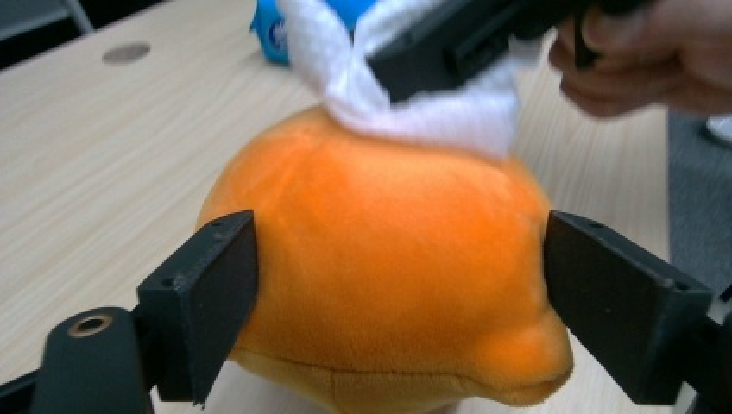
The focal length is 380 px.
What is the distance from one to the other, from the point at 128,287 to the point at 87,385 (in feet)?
0.63

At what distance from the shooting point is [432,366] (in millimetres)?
84

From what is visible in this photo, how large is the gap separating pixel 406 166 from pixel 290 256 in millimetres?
33

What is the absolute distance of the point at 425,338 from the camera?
8.2 cm

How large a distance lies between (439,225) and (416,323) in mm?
22

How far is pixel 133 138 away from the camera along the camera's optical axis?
30.0 centimetres

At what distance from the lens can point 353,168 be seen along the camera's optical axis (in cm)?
8.5

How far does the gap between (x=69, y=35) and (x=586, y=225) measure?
2172mm

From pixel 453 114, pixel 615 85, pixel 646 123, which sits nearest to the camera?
pixel 453 114

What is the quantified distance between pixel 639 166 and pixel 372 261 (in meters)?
0.27

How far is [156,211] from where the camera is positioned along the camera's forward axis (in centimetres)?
24.6

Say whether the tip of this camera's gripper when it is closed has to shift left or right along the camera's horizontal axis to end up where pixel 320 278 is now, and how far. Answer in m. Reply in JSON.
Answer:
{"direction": "left", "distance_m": 0.020}

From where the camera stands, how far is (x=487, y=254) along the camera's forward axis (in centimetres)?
8.2

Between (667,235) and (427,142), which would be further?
(667,235)

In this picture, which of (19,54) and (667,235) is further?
(19,54)

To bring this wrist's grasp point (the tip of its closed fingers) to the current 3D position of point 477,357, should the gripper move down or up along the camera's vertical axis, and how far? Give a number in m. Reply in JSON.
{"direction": "down", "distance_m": 0.026}

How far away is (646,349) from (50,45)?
2189 mm

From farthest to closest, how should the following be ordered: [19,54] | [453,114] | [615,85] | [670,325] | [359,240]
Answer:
[19,54]
[615,85]
[453,114]
[359,240]
[670,325]

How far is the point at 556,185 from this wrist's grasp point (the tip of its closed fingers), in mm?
183

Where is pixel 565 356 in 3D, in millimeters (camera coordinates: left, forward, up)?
(-45, 85, -34)

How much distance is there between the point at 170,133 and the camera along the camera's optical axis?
0.996 ft

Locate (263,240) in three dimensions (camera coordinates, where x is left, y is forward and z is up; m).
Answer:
(0.024, 0.089, -0.008)

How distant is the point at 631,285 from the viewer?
0.07 metres

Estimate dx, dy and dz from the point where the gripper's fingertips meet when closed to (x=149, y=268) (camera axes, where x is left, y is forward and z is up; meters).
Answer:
(0.135, 0.103, -0.028)

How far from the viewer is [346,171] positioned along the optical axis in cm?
8.5

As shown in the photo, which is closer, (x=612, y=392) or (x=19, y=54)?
(x=612, y=392)

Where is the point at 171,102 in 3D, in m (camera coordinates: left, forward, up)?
(0.175, 0.335, 0.094)
